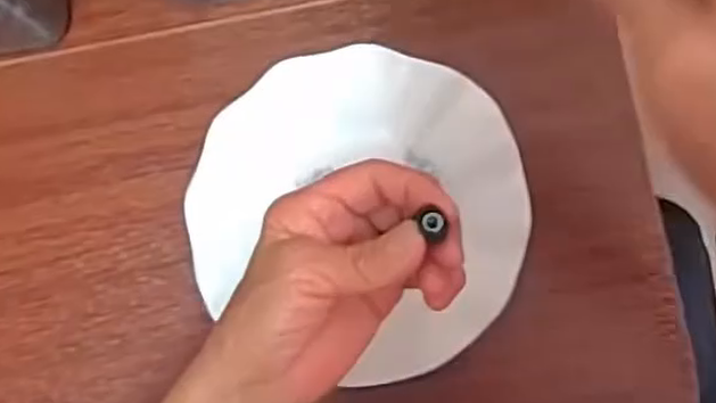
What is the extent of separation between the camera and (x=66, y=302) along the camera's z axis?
0.45 meters

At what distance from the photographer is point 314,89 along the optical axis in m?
0.43

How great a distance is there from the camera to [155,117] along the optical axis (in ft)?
1.51

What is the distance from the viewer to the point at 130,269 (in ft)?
1.48

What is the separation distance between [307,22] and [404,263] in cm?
21.9

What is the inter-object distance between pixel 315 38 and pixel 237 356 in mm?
227

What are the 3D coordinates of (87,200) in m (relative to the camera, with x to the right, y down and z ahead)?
(-0.165, 0.000, 0.459)

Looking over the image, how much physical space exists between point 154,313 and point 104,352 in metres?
0.04

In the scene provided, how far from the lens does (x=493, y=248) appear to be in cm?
40.8

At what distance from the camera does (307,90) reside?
0.43 meters

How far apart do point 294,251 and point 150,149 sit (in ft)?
0.62

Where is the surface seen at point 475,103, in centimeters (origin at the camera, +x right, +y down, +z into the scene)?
(6.5, -5.4, 41.1)

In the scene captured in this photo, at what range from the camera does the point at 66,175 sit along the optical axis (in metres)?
0.46

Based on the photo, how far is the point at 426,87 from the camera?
0.42m

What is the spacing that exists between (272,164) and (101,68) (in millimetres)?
129

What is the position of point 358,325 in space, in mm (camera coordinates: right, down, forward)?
(0, 57, 343)

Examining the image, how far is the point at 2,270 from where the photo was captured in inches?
18.10
